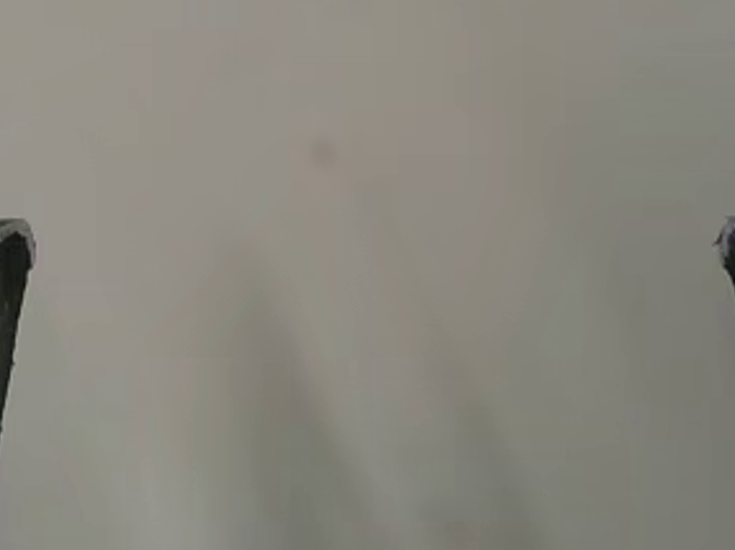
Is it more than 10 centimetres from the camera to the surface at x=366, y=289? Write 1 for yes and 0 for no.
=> 1
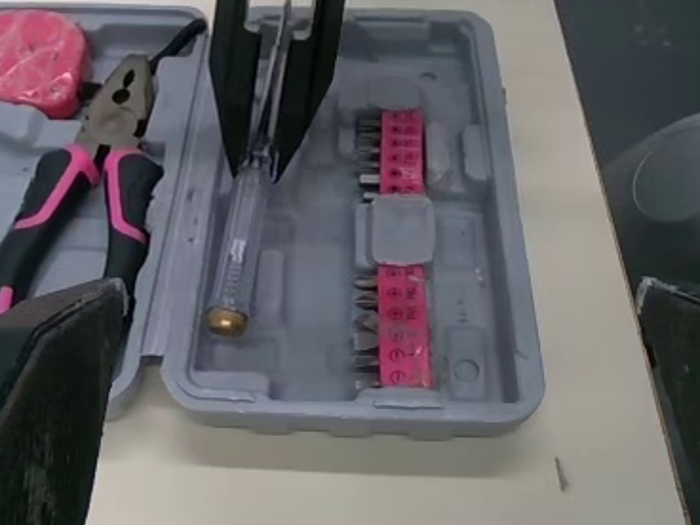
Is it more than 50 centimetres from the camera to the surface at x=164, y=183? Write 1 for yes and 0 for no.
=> 0
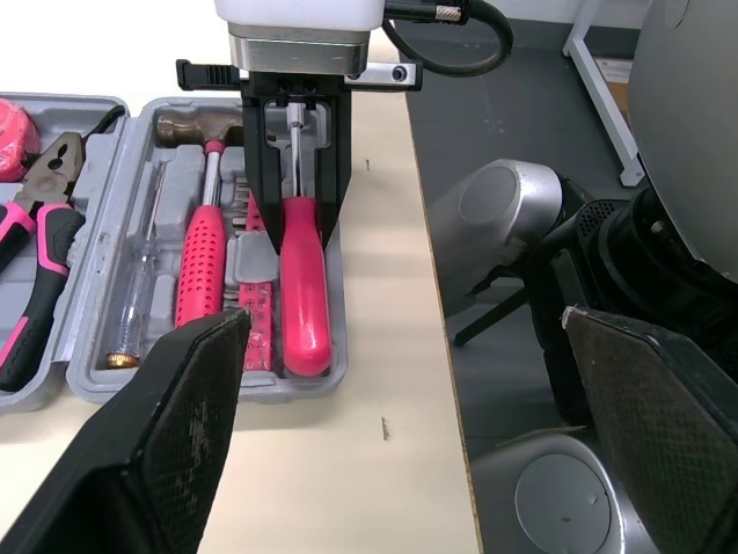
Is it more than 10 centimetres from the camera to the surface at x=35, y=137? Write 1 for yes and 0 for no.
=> 1
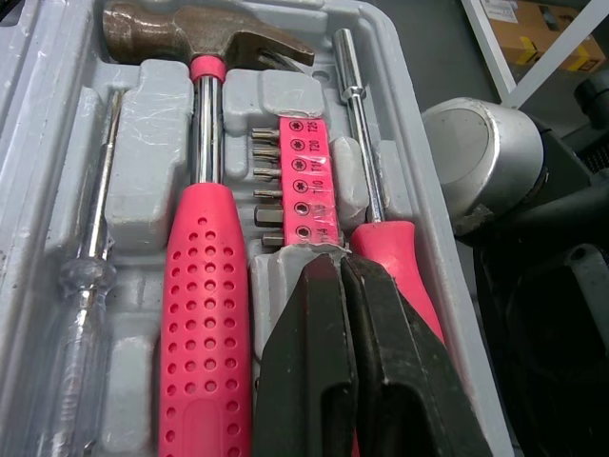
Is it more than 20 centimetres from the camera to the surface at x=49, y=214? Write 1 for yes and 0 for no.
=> 0
